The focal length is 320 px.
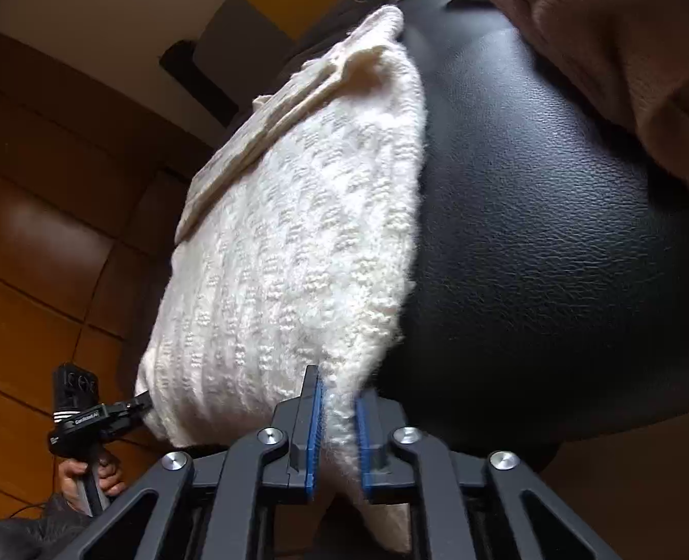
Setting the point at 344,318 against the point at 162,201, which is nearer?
the point at 344,318

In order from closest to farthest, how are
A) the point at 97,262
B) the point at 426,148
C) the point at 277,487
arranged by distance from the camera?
the point at 277,487 < the point at 426,148 < the point at 97,262

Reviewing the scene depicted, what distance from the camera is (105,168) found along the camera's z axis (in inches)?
39.29

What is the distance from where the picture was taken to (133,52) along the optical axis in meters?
0.845

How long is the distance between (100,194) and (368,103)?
1331mm

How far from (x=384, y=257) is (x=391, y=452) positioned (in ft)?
0.234

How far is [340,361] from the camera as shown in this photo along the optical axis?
0.110m

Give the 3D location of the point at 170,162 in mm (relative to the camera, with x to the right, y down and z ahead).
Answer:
(-804, -550, 1219)

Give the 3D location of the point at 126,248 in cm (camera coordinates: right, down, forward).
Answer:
(-88.4, -13.0, 104.5)

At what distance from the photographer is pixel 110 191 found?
1.013m

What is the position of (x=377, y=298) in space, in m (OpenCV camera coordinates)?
(0.012, 0.007, 0.113)

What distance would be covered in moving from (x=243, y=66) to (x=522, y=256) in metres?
1.152

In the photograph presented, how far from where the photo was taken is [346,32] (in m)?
0.677

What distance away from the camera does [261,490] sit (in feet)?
0.206

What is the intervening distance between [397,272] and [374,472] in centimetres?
7.1

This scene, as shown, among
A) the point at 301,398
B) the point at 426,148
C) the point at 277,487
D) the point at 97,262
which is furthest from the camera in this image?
the point at 97,262

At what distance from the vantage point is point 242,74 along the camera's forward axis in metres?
0.898

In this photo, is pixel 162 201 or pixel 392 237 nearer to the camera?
pixel 392 237

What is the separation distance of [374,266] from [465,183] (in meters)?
0.052

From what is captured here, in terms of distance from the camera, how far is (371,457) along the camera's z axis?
0.073 metres

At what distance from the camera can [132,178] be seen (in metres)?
1.091

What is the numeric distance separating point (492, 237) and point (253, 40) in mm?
1097

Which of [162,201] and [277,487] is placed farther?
[162,201]
